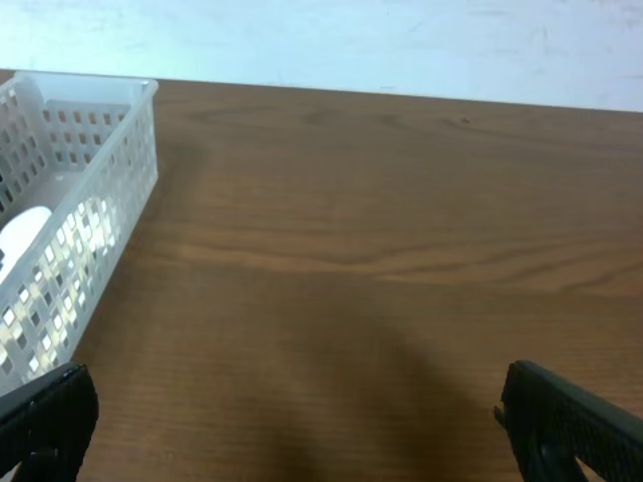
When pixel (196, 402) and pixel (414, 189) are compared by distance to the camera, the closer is pixel (196, 402).
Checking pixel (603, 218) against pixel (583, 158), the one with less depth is pixel (603, 218).
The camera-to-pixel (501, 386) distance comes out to 27.2 cm.
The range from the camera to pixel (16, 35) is 53.0 cm.
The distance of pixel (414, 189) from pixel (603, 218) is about 17.3 cm.
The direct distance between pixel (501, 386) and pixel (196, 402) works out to 18.3 cm.
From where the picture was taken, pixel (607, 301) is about 33.6 cm away.
